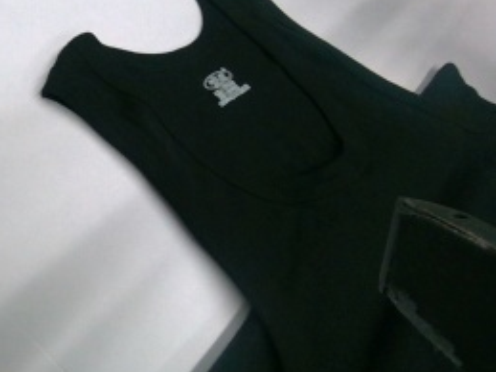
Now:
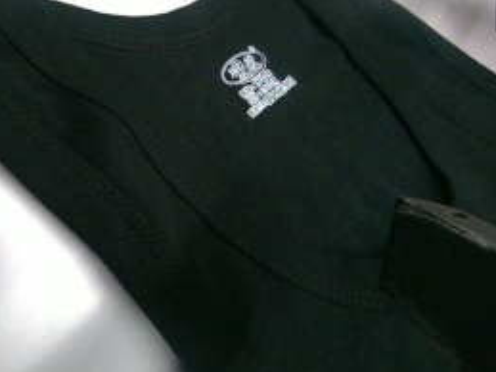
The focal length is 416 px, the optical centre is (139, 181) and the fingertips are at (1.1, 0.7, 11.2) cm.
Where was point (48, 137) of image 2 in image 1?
[113, 113]
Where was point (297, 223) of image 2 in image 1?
[246, 161]
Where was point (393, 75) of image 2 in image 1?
[314, 83]
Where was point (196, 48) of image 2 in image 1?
[189, 70]
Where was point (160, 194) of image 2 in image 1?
[169, 141]
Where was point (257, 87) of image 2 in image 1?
[225, 90]
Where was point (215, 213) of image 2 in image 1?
[199, 153]
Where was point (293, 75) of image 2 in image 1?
[249, 83]
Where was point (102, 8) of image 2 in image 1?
[139, 49]
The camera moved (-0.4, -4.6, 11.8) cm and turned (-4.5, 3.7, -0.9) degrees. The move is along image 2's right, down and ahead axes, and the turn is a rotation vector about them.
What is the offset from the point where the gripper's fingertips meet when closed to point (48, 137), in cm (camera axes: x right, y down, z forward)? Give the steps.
Same point in image 1: (113, 113)
Lens distortion: small
With the camera's turn undone = (113, 113) rotated by (4.5, -3.7, 0.9) degrees = (87, 78)
Disparity in y = 78 - 137 = -59 px
Pixels from centre = 78 - 181 = -103 px
Depth = (focal length · move down - pixels from centre · move ahead) / disparity = (416 · (-4.6) - (-103) · 11.8) / (-59) = (-1913.6 - (-1215.4)) / (-59) = -698.2 / (-59) = 11.8 cm
Right of the camera = (x - centre x) · depth / focal length = (48 - 139) · 11.8 / 416 = -2.6 cm
Down from the camera = (y - centre y) · depth / focal length = (137 - 181) · 11.8 / 416 = -1.2 cm
Offset = (right, down, depth) - fingertips = (-2.6, -1.2, 11.8) - (1.1, 0.7, 11.2) = (-3.7, -1.9, 0.6) cm
Between the fingers? maybe
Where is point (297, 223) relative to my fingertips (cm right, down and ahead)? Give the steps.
Same point in image 1: (246, 161)
Lens distortion: small
With the camera's turn undone = (246, 161) rotated by (4.5, -3.7, 0.9) degrees = (219, 130)
Disparity in y = 130 - 223 = -93 px
Pixels from centre = 130 - 181 = -51 px
Depth = (focal length · move down - pixels from centre · move ahead) / disparity = (416 · (-4.6) - (-51) · 11.8) / (-93) = (-1913.6 - (-601.8)) / (-93) = -1311.8 / (-93) = 14.1 cm
Right of the camera = (x - centre x) · depth / focal length = (297 - 139) · 14.1 / 416 = 5.4 cm
Down from the camera = (y - centre y) · depth / focal length = (223 - 181) · 14.1 / 416 = 1.4 cm
Offset = (right, down, depth) - fingertips = (5.4, 1.4, 14.1) - (1.1, 0.7, 11.2) = (4.3, 0.7, 2.9) cm
Between the fingers? no
